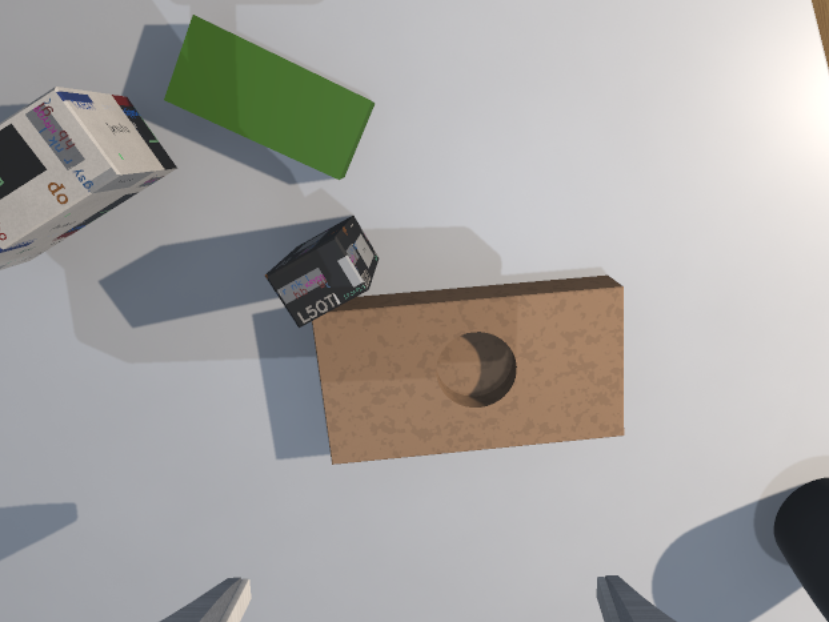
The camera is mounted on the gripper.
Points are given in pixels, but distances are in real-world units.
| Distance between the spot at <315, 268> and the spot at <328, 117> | 2.6 inches |
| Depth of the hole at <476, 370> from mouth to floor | 0.5 inches |
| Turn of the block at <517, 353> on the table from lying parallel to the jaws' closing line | 4 degrees |
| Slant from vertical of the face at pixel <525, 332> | 90 degrees |
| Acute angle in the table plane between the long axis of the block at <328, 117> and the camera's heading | 68 degrees |
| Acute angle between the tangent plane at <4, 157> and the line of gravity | 90 degrees |
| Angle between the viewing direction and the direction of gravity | 16 degrees |
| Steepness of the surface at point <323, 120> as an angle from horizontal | 0 degrees |
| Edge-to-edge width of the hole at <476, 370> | 1.3 inches |
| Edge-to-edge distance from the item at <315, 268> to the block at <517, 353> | 0.2 inches |
